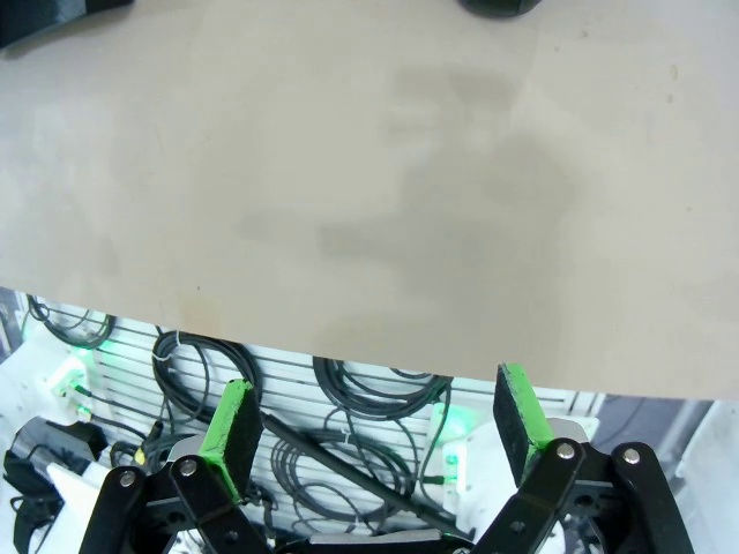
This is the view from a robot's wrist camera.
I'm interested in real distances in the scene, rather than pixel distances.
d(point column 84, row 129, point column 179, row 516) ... 38.6 cm
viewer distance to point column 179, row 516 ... 8.7 cm
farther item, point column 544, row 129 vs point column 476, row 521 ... point column 476, row 521
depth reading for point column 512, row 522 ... 7.1 cm
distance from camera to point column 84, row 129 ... 31.7 cm
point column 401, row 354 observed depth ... 35.8 cm
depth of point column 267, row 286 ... 35.2 cm
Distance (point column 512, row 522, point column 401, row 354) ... 28.8 cm
